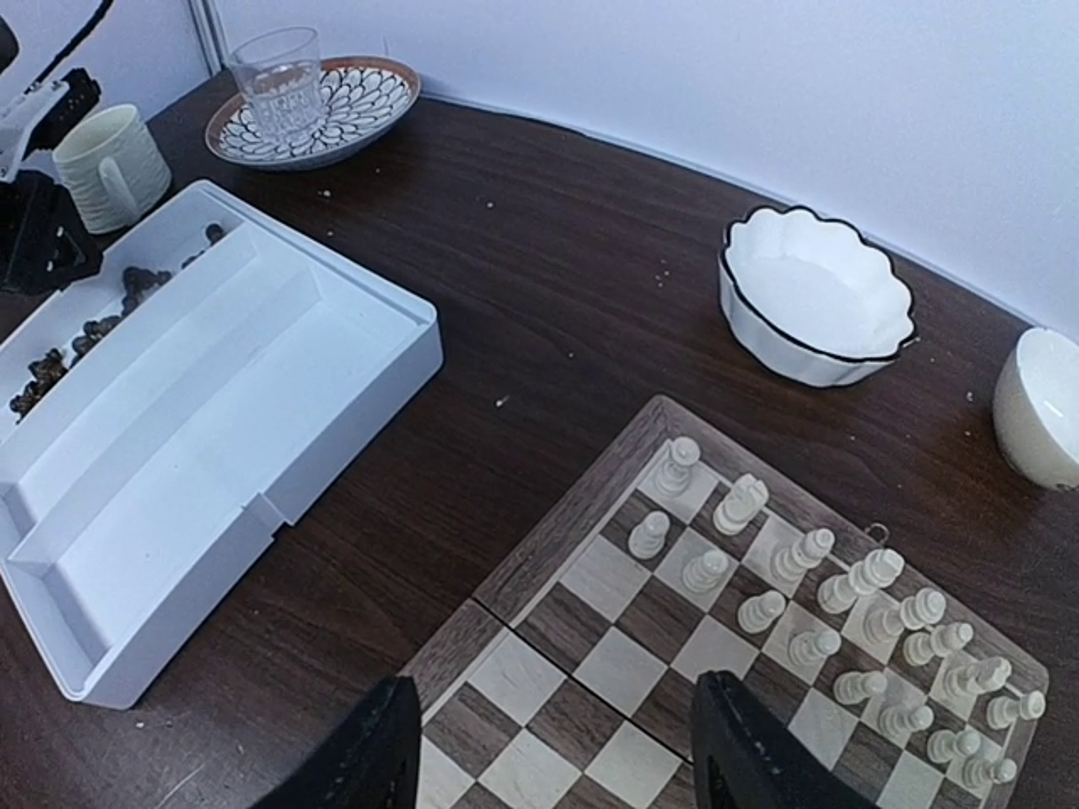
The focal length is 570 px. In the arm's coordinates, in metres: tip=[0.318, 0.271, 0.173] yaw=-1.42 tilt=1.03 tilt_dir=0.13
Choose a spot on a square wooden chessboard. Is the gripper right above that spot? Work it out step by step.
Square wooden chessboard: at (557, 681)
Spot straight below the gripper: (548, 731)
Gap right in the picture: about 0.004 m
Gap up in the picture: about 0.022 m
Picture right, in the arm's axes = (cos(yaw), sin(yaw)) = (cos(-1.42), sin(-1.42)) = (0.150, -0.989)
Picture up, in the arm's axes = (-sin(yaw), cos(yaw)) = (0.989, 0.150)
Move = gap right * picture right + gap up * picture up = 0.004 * (0.150, -0.989) + 0.022 * (0.989, 0.150) = (0.022, -0.001) m
Target = tip + move = (0.318, 0.271) + (0.022, -0.001) = (0.340, 0.270) m
Length of the move = sqrt(0.022^2 + (-0.001)^2) = 0.022 m
Lined up (within 0.02 m)? 0.022 >= 0.02, so no
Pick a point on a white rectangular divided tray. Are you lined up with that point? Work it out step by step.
White rectangular divided tray: at (214, 413)
Spot straight below the gripper: (548, 731)
Gap right in the picture: about -0.197 m
Gap up in the picture: about 0.161 m
Picture right, in the arm's axes = (cos(yaw), sin(yaw)) = (cos(-1.42), sin(-1.42)) = (0.150, -0.989)
Picture up, in the arm's axes = (-sin(yaw), cos(yaw)) = (0.989, 0.150)
Move = gap right * picture right + gap up * picture up = -0.197 * (0.150, -0.989) + 0.161 * (0.989, 0.150) = (0.130, 0.219) m
Target = tip + move = (0.318, 0.271) + (0.130, 0.219) = (0.448, 0.490) m
Length of the move = sqrt(0.130^2 + 0.219^2) = 0.255 m
Lined up (within 0.02 m)? 0.255 >= 0.02, so no
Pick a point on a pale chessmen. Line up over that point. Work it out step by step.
Pale chessmen: at (747, 498)
Spot straight below the gripper: (548, 731)
Gap right in the picture: about 0.085 m
Gap up in the picture: about 0.088 m
Picture right, in the arm's axes = (cos(yaw), sin(yaw)) = (cos(-1.42), sin(-1.42)) = (0.150, -0.989)
Picture up, in the arm's axes = (-sin(yaw), cos(yaw)) = (0.989, 0.150)
Move = gap right * picture right + gap up * picture up = 0.085 * (0.150, -0.989) + 0.088 * (0.989, 0.150) = (0.100, -0.071) m
Target = tip + move = (0.318, 0.271) + (0.100, -0.071) = (0.418, 0.200) m
Length of the move = sqrt(0.100^2 + (-0.071)^2) = 0.123 m
Lined up already (within 0.02 m)? 0.123 >= 0.02, so no
